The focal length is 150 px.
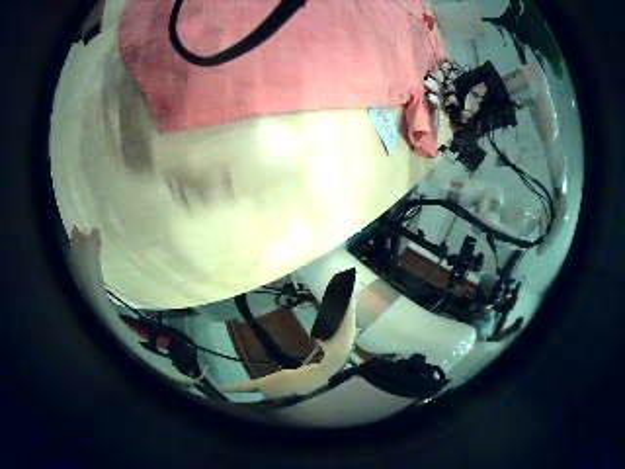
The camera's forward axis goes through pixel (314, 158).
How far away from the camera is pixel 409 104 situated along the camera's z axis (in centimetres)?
22.4

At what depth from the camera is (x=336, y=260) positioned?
19.2cm

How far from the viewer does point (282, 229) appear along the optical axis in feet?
0.48

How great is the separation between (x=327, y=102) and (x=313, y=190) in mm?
91

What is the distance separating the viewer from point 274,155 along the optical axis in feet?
0.41

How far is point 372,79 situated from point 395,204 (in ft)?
1.21

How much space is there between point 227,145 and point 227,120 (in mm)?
19

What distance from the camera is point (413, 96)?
216 millimetres

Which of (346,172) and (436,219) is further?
(436,219)

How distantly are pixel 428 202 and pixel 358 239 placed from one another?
243mm

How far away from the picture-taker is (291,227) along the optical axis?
0.498 feet

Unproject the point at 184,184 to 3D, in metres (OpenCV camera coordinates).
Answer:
(-0.098, 0.020, 0.087)

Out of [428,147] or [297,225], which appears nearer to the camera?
[297,225]

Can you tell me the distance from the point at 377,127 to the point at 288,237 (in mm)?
181

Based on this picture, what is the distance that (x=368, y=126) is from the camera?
18.3 cm

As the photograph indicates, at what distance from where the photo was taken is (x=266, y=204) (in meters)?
0.13

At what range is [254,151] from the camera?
0.11 meters

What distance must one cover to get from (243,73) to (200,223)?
0.415ft

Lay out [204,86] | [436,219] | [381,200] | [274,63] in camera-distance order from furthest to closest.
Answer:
[436,219]
[381,200]
[274,63]
[204,86]

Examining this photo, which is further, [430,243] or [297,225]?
[430,243]

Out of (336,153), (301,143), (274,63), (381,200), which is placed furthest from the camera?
(381,200)

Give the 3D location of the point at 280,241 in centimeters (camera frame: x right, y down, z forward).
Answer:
(-3.8, 9.1, 14.7)

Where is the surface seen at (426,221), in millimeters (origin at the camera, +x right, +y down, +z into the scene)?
(1121, 635, 1178)
